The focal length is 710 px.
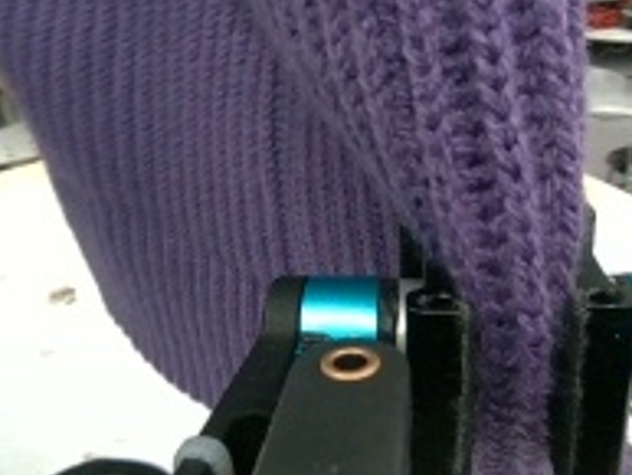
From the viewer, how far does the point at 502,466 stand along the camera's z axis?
9.5 centimetres

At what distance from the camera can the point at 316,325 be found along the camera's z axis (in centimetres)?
8.7

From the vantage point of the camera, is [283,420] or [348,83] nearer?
[283,420]

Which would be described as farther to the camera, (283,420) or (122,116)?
(122,116)

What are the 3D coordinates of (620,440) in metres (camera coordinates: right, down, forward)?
(0.038, 0.026, 0.085)

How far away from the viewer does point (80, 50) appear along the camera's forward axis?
15.1 cm

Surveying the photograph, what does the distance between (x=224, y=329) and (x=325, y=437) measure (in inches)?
4.33

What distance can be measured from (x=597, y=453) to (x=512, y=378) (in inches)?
0.56

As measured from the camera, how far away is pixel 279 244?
0.463 feet

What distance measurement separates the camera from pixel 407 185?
0.088 m

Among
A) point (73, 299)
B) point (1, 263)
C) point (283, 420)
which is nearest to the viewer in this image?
point (283, 420)

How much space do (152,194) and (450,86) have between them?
86 mm

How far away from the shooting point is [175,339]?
0.178 m

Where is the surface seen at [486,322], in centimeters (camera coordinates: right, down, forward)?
(2.1, 1.1, 8.8)

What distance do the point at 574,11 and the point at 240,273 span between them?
95 mm

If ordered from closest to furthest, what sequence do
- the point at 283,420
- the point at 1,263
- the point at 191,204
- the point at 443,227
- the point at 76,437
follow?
the point at 283,420, the point at 443,227, the point at 191,204, the point at 76,437, the point at 1,263

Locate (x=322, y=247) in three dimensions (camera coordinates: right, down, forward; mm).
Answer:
(2, 2, 136)

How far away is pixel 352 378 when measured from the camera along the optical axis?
71mm

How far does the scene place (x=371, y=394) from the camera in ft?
0.223

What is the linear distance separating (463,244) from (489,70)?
0.069 feet

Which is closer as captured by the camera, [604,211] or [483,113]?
[483,113]

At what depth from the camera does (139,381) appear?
15.82 inches
